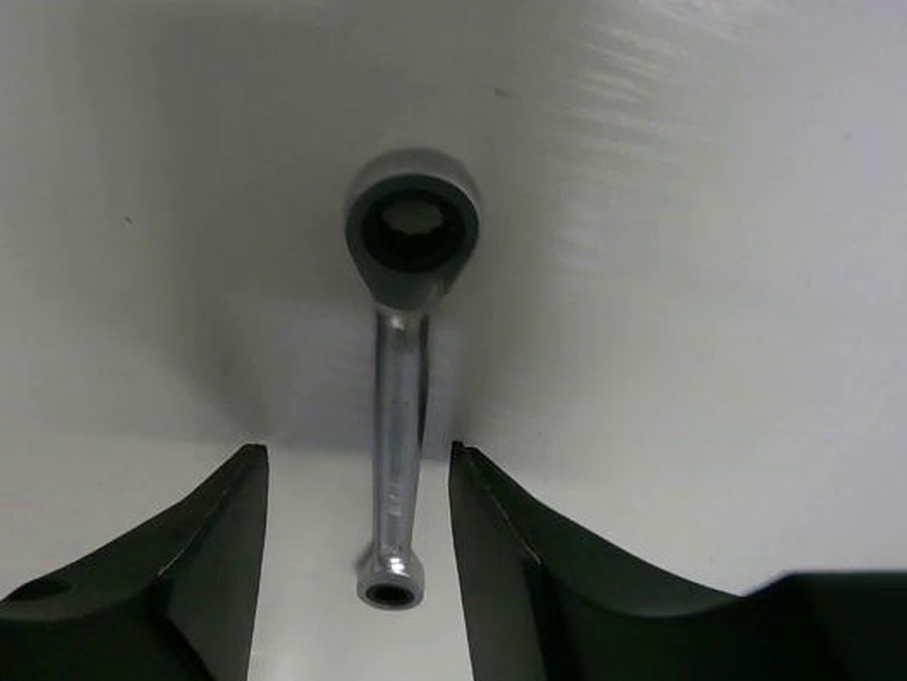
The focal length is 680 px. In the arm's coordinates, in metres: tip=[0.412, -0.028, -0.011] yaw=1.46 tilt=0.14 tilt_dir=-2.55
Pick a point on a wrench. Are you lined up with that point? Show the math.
Wrench: at (401, 401)
Spot straight below the gripper: (358, 444)
Offset right in the image: about 0.009 m
Offset up in the image: about 0.019 m
Image right, in the arm's axes = (cos(yaw), sin(yaw)) = (cos(1.46), sin(1.46)) = (0.111, 0.994)
Image up, in the arm's axes = (-sin(yaw), cos(yaw)) = (-0.994, 0.111)
Move = offset right * image right + offset up * image up = 0.009 * (0.111, 0.994) + 0.019 * (-0.994, 0.111) = (-0.018, 0.011) m
Goal = tip + move = (0.412, -0.028) + (-0.018, 0.011) = (0.394, -0.017) m
Length of the move = sqrt((-0.018)^2 + 0.011^2) = 0.021 m
Lined up (within 0.02 m)? 0.021 >= 0.02, so no
